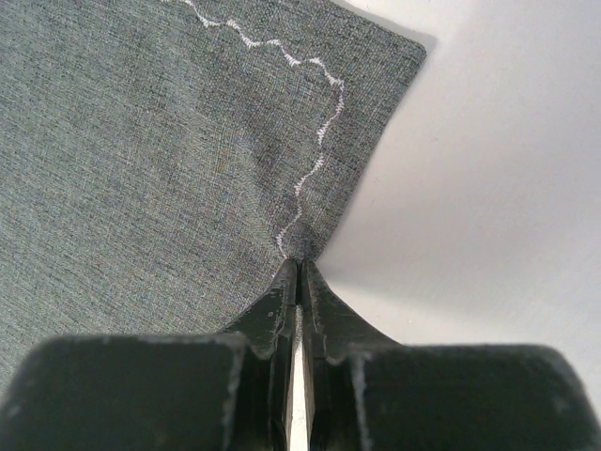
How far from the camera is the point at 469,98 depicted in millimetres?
125

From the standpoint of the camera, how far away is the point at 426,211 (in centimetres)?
13.6

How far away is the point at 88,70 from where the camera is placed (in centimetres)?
16.0

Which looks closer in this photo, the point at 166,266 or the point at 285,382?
the point at 285,382

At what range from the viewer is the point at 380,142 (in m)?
0.135

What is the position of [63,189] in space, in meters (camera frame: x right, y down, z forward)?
(-0.117, -0.018, 0.177)

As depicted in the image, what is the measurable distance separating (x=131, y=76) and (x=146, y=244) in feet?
0.244

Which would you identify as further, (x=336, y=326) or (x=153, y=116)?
(x=153, y=116)

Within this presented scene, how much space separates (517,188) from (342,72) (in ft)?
0.245

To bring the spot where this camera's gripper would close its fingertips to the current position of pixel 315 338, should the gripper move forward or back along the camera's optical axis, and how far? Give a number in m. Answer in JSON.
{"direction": "back", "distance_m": 0.075}

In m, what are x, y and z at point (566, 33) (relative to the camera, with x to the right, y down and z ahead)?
(0.084, -0.061, 0.116)

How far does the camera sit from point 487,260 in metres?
0.134

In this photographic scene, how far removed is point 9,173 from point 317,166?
0.526 feet

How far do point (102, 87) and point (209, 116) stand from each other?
0.178 ft

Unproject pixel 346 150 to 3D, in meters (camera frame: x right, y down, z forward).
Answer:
(0.016, -0.028, 0.139)

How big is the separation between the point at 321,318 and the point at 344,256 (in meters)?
0.063

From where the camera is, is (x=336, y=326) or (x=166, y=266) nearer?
(x=336, y=326)

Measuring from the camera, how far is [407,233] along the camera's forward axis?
13.9cm

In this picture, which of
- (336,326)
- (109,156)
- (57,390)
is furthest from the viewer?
(109,156)

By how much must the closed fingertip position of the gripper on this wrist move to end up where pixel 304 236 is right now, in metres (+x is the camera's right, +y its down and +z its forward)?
(0.002, -0.012, 0.001)

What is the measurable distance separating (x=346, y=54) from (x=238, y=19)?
4.5cm

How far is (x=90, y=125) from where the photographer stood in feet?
0.544

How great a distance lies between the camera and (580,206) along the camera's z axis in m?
0.124

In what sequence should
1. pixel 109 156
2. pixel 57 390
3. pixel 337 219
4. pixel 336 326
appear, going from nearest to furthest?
pixel 57 390 → pixel 336 326 → pixel 337 219 → pixel 109 156

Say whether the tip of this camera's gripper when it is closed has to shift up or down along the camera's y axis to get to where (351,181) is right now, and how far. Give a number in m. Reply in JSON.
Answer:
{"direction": "up", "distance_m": 0.034}

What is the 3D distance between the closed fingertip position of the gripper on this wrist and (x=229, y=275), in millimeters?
34

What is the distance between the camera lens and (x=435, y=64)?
12.5 centimetres
